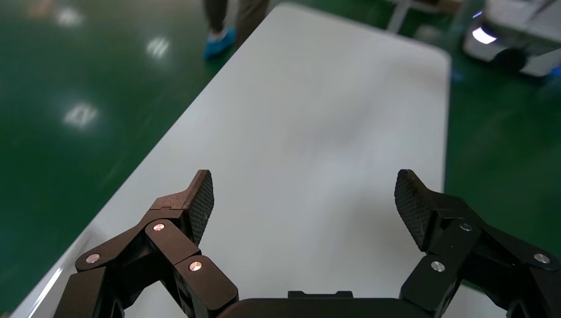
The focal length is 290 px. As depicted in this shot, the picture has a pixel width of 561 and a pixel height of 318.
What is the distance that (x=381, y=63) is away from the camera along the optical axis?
72.8 cm
